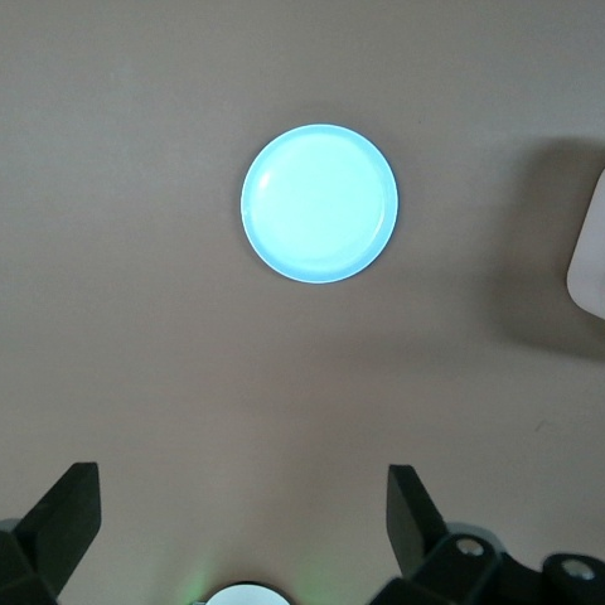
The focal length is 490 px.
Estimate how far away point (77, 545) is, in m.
0.135
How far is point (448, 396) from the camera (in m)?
0.639
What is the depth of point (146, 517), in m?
0.695
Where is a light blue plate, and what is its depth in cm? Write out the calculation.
Pixel: (318, 192)
Endpoints: (263, 259), (374, 148)
Size in pixels = sqrt((374 - 263)^2 + (259 - 148)^2) = 157 px
True size ≈ 18.5 cm
Distance from the camera = focal length * true size / size in pixels = 490 * 18.5 / 157 = 57.7 cm
